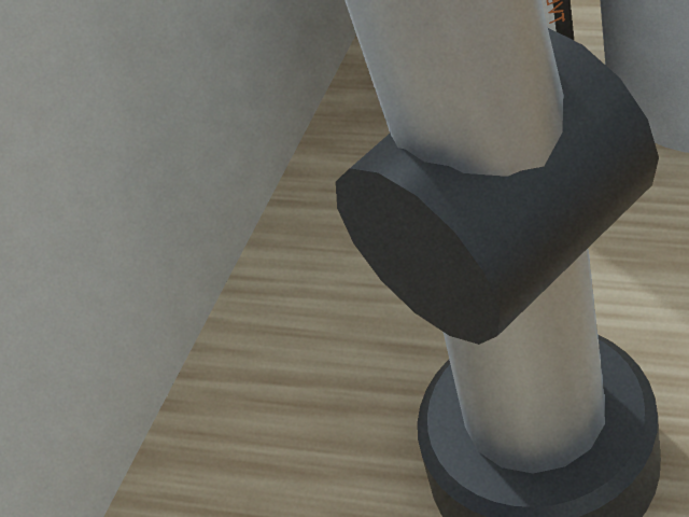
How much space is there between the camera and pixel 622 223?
61.4 centimetres

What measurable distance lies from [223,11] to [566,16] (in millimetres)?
128

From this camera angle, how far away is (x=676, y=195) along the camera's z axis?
0.617m

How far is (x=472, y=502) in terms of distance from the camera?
510mm

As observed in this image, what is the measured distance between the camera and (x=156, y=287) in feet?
1.899

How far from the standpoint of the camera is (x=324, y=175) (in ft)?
2.163

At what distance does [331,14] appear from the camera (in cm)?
68.1

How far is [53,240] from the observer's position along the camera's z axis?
509mm

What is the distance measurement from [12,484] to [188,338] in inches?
4.61

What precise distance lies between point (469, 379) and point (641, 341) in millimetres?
117

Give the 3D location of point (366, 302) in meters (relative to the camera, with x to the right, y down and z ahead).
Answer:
(0.009, 0.017, 0.612)

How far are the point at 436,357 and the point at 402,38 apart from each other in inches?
9.08

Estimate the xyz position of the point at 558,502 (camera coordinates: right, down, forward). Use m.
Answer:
(0.067, 0.077, 0.502)

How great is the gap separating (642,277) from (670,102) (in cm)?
7.1

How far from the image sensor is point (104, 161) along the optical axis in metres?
0.530

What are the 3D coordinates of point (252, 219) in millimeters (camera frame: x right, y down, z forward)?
(-37, -16, 644)

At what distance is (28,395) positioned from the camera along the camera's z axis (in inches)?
20.14
